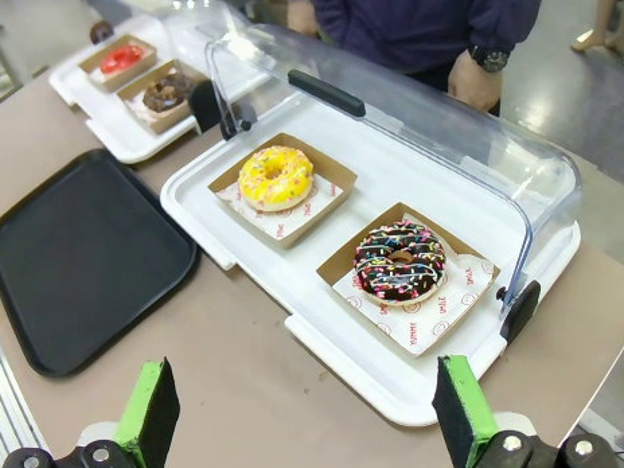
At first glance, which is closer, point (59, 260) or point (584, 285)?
point (584, 285)

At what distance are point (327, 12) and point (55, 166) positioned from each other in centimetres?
53.1

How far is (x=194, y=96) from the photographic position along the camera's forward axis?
67.8 cm

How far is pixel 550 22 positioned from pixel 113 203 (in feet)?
8.784

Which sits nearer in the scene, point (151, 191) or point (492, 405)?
point (492, 405)

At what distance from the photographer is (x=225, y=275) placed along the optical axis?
552mm

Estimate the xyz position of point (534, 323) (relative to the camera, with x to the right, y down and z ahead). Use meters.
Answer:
(0.226, 0.093, 0.455)

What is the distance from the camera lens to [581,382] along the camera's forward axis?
407mm

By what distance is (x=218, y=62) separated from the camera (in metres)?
0.606

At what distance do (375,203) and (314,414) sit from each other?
0.260 meters

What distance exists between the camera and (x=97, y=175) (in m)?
0.704

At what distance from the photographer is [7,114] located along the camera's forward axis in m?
0.892

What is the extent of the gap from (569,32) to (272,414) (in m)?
2.711

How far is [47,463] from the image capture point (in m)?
0.082

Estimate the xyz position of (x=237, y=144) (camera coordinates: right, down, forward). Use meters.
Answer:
(-0.104, -0.123, 0.660)

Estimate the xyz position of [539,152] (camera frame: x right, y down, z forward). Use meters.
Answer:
(0.187, -0.066, 0.366)

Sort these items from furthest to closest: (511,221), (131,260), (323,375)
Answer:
1. (131,260)
2. (511,221)
3. (323,375)

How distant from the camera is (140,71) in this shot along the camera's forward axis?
2.791ft

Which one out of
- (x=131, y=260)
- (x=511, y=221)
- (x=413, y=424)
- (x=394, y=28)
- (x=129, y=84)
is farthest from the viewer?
(x=129, y=84)

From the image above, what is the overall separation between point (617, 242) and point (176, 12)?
1548 millimetres

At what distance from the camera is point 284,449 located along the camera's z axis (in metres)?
0.421

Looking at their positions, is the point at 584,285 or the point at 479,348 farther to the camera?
the point at 584,285

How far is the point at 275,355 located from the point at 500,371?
0.225 m
